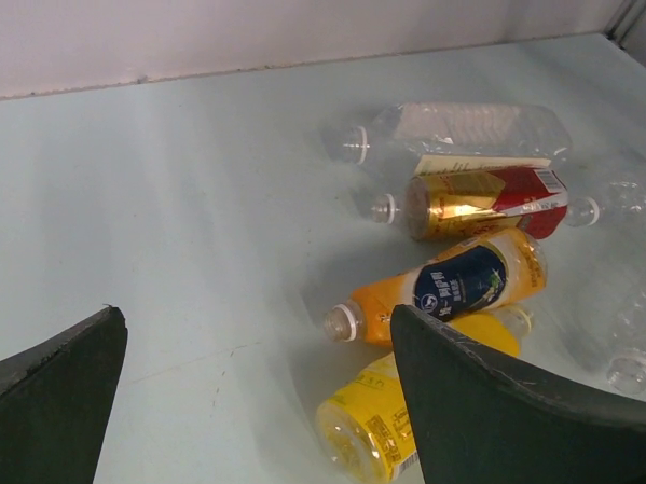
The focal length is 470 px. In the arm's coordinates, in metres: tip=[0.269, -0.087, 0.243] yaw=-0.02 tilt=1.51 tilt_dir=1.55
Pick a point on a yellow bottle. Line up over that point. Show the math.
Yellow bottle: pixel (488, 272)
Where the gripper would land: (240, 471)
Error right in the picture ≈ 0.208 m
Error up in the picture ≈ 0.150 m
Picture right, in the arm's axes = (cos(yaw), sin(yaw)) = (cos(-0.02), sin(-0.02)) = (1.000, -0.020)
Picture up, in the arm's axes = (-sin(yaw), cos(yaw)) = (0.020, 1.000)
Move = error right * picture right + error up * picture up = 0.208 * (1.000, -0.020) + 0.150 * (0.020, 1.000) = (0.211, 0.146) m
Target = tip + move = (0.269, -0.087) + (0.211, 0.146) = (0.480, 0.059) m
Distance to move = sqrt(0.211^2 + 0.146^2) = 0.257 m
Lined up before the move (within 0.02 m)? 0.257 >= 0.02, so no
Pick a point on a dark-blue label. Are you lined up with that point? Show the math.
Dark-blue label: pixel (458, 286)
Where the gripper would land: (240, 471)
Error right in the picture ≈ 0.177 m
Error up in the picture ≈ 0.135 m
Picture right, in the arm's axes = (cos(yaw), sin(yaw)) = (cos(-0.02), sin(-0.02)) = (1.000, -0.020)
Picture up, in the arm's axes = (-sin(yaw), cos(yaw)) = (0.020, 1.000)
Move = error right * picture right + error up * picture up = 0.177 * (1.000, -0.020) + 0.135 * (0.020, 1.000) = (0.180, 0.131) m
Target = tip + move = (0.269, -0.087) + (0.180, 0.131) = (0.449, 0.044) m
Distance to move = sqrt(0.180^2 + 0.131^2) = 0.223 m
Lined up (within 0.02 m)? 0.223 >= 0.02, so no
